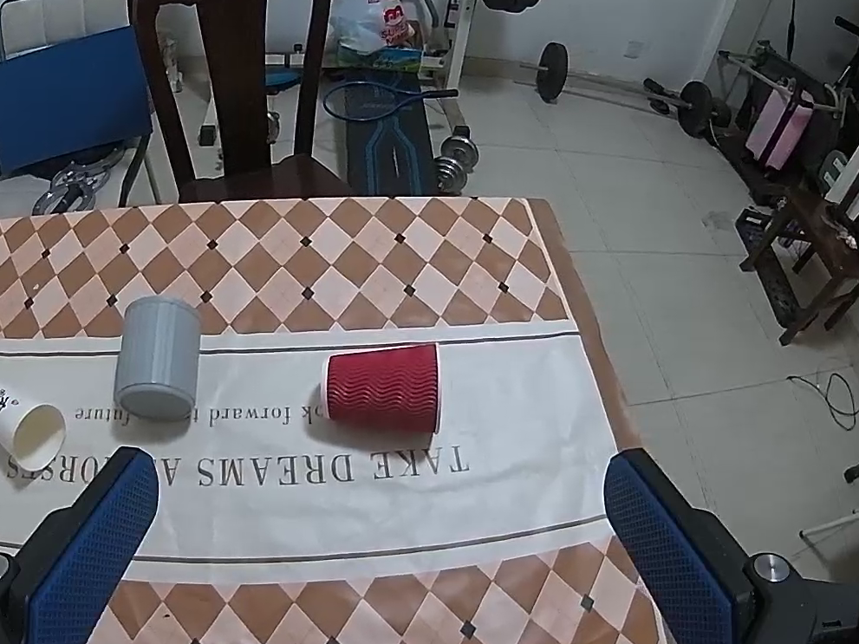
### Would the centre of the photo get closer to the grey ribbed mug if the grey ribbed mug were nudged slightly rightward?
Yes

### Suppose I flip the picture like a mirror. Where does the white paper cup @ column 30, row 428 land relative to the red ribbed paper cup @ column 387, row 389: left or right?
Right

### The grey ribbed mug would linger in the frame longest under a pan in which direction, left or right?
Left

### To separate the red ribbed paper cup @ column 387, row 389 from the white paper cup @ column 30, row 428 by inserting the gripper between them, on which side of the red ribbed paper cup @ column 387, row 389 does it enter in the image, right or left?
Left

